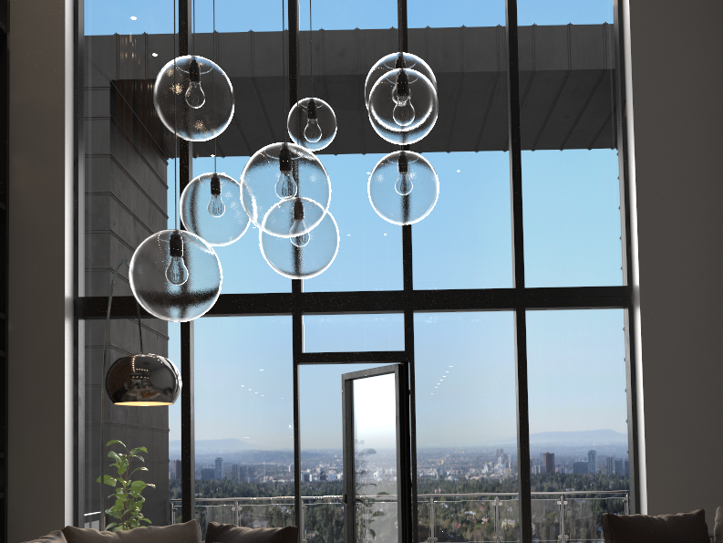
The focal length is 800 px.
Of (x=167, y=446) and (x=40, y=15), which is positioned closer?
(x=167, y=446)

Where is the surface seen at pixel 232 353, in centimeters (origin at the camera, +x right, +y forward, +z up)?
(-100, 621, -63)

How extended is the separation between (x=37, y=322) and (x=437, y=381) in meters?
3.03

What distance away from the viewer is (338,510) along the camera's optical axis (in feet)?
33.9

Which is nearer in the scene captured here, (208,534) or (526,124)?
(208,534)

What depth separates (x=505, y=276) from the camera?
628 centimetres

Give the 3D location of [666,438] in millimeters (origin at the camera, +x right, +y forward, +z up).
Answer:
(2245, 5693, -1208)

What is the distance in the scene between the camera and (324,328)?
246 inches

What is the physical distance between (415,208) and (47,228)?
4.34 m

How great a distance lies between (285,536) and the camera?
404cm

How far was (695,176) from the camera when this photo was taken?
6138 mm

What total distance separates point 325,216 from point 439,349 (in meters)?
3.92

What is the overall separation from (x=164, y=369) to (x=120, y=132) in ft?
12.2

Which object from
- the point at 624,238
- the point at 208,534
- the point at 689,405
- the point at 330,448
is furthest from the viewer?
the point at 330,448

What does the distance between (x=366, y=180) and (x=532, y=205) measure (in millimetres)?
1322

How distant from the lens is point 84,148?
21.7 ft

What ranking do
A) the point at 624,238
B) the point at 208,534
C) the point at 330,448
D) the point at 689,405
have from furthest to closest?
the point at 330,448 → the point at 624,238 → the point at 689,405 → the point at 208,534

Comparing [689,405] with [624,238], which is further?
[624,238]

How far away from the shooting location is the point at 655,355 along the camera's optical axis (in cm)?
584

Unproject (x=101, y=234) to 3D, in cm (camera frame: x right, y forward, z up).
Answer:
(-203, 646, 28)

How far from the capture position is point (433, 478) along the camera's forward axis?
594 cm

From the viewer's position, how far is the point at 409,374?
6.09m

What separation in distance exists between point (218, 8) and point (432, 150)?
6.72ft
